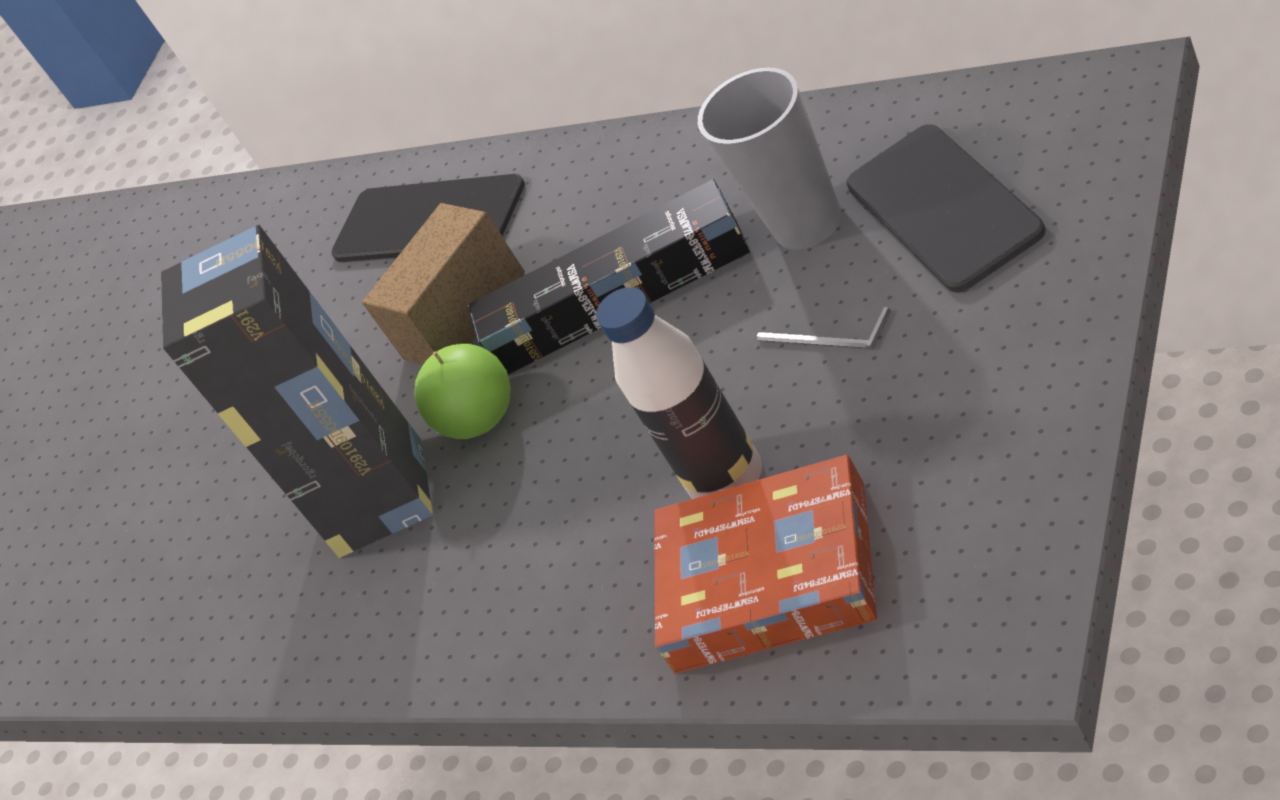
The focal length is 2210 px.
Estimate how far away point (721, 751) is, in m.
2.00
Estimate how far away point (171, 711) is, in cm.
139.0
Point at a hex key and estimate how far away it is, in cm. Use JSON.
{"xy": [831, 341], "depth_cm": 135.4}
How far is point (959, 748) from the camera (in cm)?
116.1
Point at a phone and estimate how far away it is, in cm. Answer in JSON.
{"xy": [410, 206], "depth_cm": 162.3}
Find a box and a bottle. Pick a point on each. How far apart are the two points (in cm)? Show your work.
Box: pixel (762, 565), depth ≈ 122.7 cm
Bottle: pixel (676, 397), depth ≈ 124.3 cm
Offset across the image ≈ 10.4 cm
Depth offset = 124.3 - 122.7 = 1.6 cm
Straight-line distance = sqrt(offset across the image^2 + depth offset^2) = sqrt(10.4^2 + 1.6^2) = 10.5 cm
